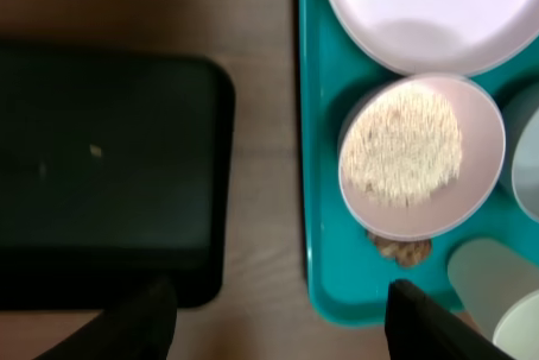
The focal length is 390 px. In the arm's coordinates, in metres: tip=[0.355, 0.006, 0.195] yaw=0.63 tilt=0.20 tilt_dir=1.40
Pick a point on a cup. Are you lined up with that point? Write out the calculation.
Cup: at (527, 309)
Going straight down, the gripper lands at: (240, 117)
Offset right in the picture ≈ 0.201 m
Offset up in the picture ≈ -0.128 m
Picture right, in the arm's axes = (cos(yaw), sin(yaw)) = (cos(0.63), sin(0.63)) = (0.808, 0.589)
Picture up, in the arm's axes = (-sin(yaw), cos(yaw)) = (-0.589, 0.808)
Move = offset right × picture right + offset up × picture up = 0.201 × (0.808, 0.589) + (-0.128) × (-0.589, 0.808) = (0.238, 0.015) m
New position = tip + move = (0.355, 0.006) + (0.238, 0.015) = (0.593, 0.021) m
Distance to move = √(0.238² + 0.015²) = 0.238 m
Lined up (within 0.02 m)? 0.238 ≥ 0.02, so no
